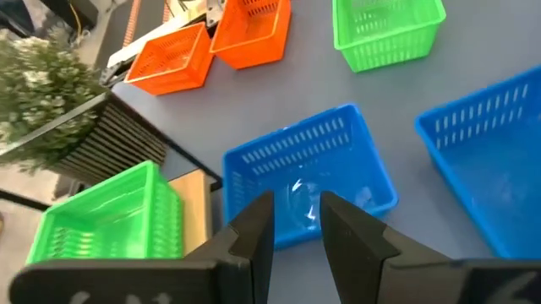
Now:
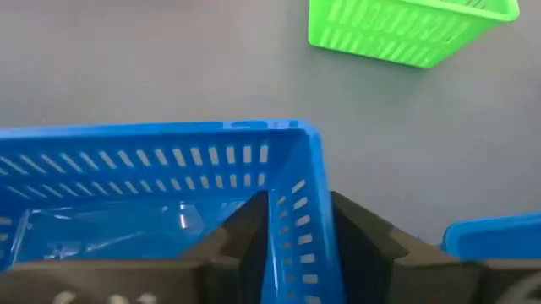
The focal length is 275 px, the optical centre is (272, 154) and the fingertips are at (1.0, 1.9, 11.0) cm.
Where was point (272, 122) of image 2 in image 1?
[336, 107]
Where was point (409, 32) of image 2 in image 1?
[398, 45]
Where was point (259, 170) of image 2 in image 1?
[340, 131]
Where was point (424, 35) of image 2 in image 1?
[408, 43]
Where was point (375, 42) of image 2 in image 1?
[386, 57]
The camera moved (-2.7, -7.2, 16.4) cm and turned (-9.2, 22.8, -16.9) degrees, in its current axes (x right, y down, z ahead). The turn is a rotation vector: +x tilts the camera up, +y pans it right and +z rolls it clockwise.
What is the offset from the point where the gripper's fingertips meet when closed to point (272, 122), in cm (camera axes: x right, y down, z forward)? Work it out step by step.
Match in image 1: (336, 107)
Lens distortion: small
With the camera's turn undone = (336, 107) rotated by (9.2, -22.8, 16.9) degrees = (245, 67)
Disparity in y = 67 − 122 = -55 px
Pixels from centre = 67 − 154 = -87 px
Depth = (focal length × move down − pixels from centre × move ahead) / disparity = (275 × (-7.2) − (-87) × 16.4) / (-55) = (-1980 − (-1426.8)) / (-55) = -553.2 / (-55) = 10.1 cm
Right of the camera = (x − centre x) × depth / focal length = (272 − 272) × 10.1 / 275 = 0.0 cm
Down from the camera = (y − centre y) × depth / focal length = (122 − 154) × 10.1 / 275 = -1.2 cm
Offset = (right, down, depth) − fingertips = (0.0, -1.2, 10.1) − (1.0, 1.9, 11.0) = (-1.0, -3.1, -0.9) cm
Would the fingertips close on that exact spot? no
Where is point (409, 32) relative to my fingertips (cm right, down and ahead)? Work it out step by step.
Match in image 1: (398, 45)
Lens distortion: small
With the camera's turn undone = (398, 45) rotated by (9.2, -22.8, 16.9) degrees = (316, 32)
Disparity in x = 316 − 409 = -93 px
Pixels from centre = 316 − 272 = 44 px
Depth = (focal length × move right − pixels from centre × move ahead) / disparity = (275 × (-2.7) − 44 × 16.4) / (-93) = (-742.5 − 721.6) / (-93) = -1464.1 / (-93) = 15.7 cm
Right of the camera ≈ 7.9 cm
Down from the camera ≈ -7.1 cm
Offset = (right, down, depth) − fingertips = (7.9, -7.1, 15.7) − (1.0, 1.9, 11.0) = (6.9, -9.0, 4.7) cm
Would the fingertips close on that exact spot? no
